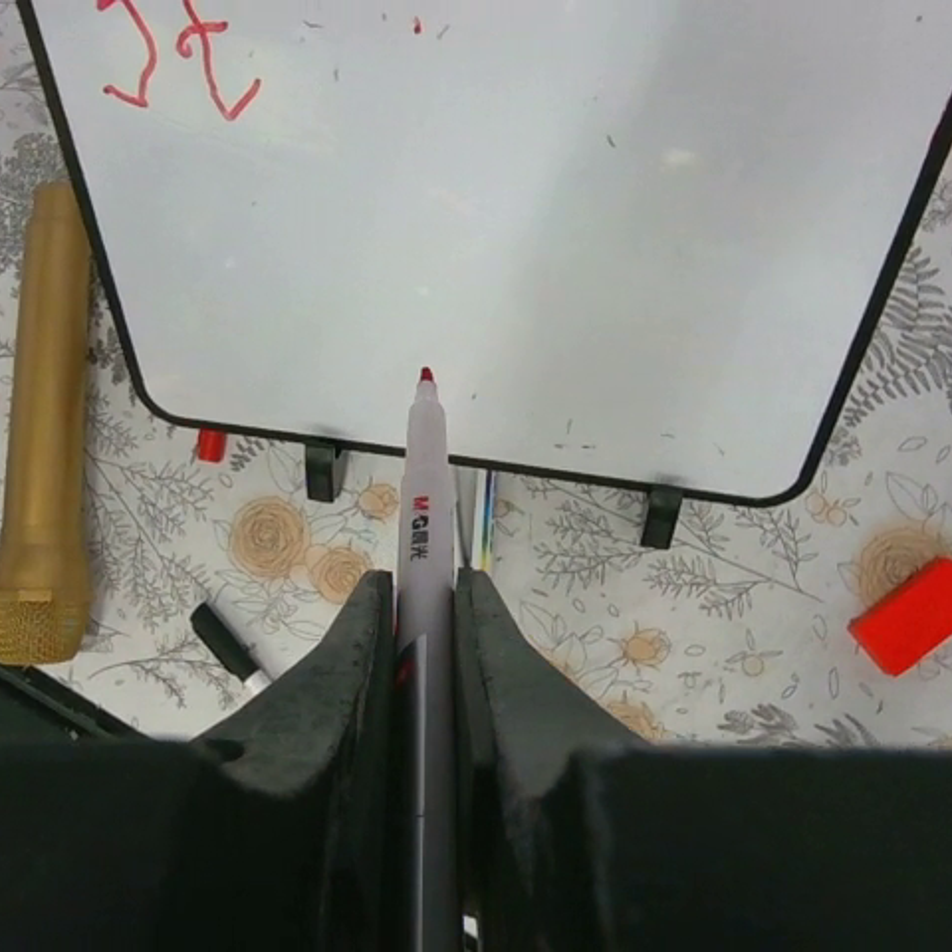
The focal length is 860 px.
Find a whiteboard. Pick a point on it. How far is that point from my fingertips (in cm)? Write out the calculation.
Where the fingertips would meet: pixel (426, 591), depth ~ 14.9 cm
Whiteboard: pixel (572, 199), depth ~ 29.0 cm
Ahead = object depth - fingertip depth = 29.0 - 14.9 = 14.1 cm
Right of the fingertips ~ 4.9 cm
Down from the fingertips ~ -11.5 cm
Distance = sqrt(ahead**2 + right**2 + down**2) = sqrt(14.1**2 + 4.9**2 + (-11.5)**2) = 18.8 cm
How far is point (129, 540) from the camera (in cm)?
42.7
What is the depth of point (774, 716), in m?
0.377
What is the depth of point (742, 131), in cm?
26.2
